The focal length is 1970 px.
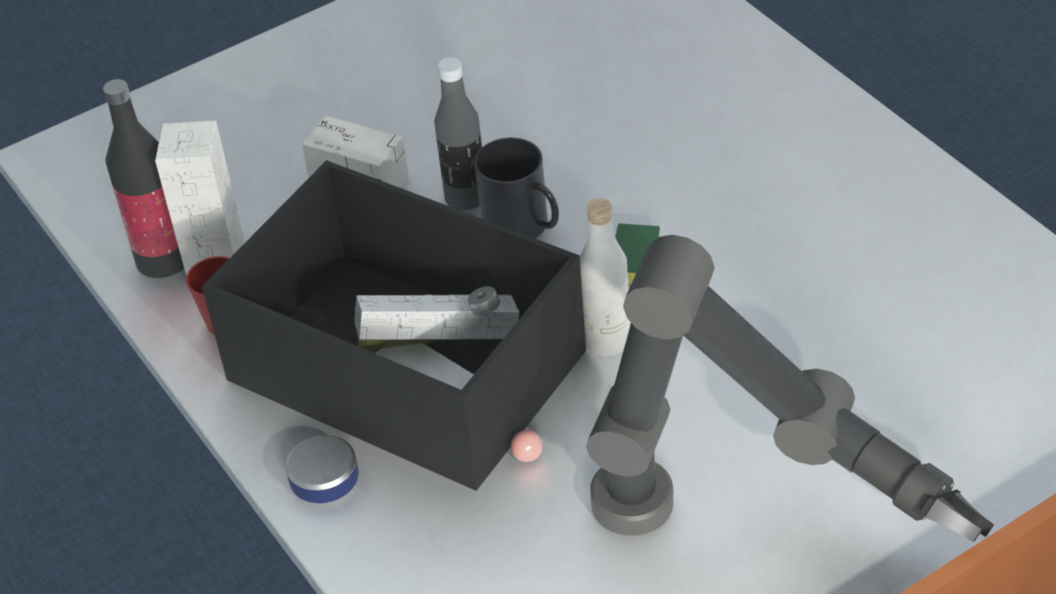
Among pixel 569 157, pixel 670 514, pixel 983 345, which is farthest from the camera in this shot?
pixel 569 157

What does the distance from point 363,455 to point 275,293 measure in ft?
0.862

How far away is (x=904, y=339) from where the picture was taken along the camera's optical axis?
2.489 meters

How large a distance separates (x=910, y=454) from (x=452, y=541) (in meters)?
0.539

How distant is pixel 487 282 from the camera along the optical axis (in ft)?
8.259

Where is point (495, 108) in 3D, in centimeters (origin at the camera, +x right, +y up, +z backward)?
(-4.6, 27.4, -286.2)

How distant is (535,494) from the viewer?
2.354 meters

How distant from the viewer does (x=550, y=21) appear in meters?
2.997

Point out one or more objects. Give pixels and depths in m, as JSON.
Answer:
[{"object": "mug", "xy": [514, 186], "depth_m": 2.584}]

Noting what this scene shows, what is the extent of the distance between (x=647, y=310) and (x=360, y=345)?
56.4 centimetres

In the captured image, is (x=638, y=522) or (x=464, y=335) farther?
(x=464, y=335)

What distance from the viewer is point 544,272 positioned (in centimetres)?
243.8

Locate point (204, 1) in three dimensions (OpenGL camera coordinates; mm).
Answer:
(-720, 659, -4397)

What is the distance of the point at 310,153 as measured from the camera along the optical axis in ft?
8.932

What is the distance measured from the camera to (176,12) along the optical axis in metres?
4.375

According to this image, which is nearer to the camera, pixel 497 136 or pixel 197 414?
pixel 197 414

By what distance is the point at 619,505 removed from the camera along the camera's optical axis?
2.289 metres

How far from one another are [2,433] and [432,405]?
1491 mm
